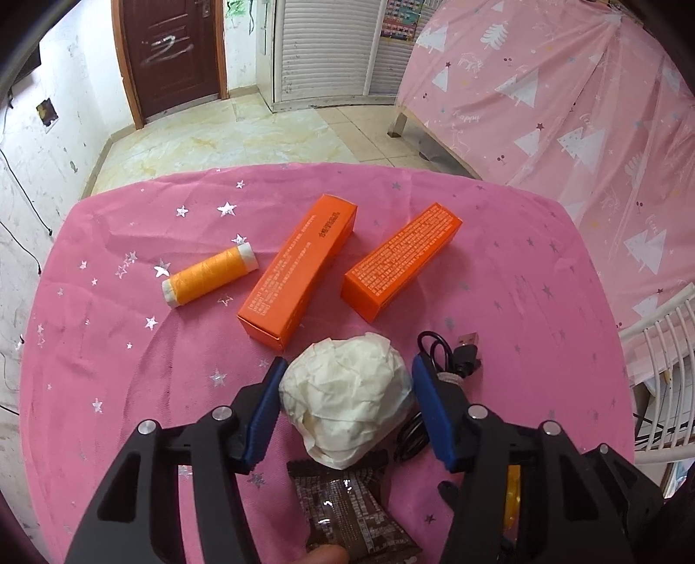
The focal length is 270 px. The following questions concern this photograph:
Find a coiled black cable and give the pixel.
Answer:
(438,352)

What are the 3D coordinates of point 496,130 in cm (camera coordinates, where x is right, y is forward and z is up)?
(69.3, 93.3, 77.7)

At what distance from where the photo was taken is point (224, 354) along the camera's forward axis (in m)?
0.125

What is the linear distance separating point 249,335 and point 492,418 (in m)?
0.114

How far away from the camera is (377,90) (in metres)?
1.743

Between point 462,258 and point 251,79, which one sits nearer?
point 462,258

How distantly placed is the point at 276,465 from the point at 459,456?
8.6 centimetres

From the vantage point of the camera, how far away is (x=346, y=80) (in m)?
1.553

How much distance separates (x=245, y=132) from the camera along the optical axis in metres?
1.437

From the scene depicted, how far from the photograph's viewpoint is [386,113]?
5.805 feet

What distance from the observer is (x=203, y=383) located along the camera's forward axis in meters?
0.117

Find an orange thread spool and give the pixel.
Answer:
[210, 276]

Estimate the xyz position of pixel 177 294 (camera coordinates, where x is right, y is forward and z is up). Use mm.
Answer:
(-93, 123, 0)

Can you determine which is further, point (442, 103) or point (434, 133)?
point (434, 133)

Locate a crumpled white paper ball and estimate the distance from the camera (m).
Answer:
[347,396], 0.092 m

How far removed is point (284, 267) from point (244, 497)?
0.117 meters

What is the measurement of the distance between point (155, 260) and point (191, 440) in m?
0.130

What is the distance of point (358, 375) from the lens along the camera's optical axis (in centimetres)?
9.5

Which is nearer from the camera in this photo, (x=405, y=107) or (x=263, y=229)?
(x=263, y=229)

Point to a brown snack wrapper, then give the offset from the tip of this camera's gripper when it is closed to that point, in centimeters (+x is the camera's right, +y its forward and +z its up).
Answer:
(354,516), offset (0.2, -4.9, -5.6)

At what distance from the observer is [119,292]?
5.04 inches
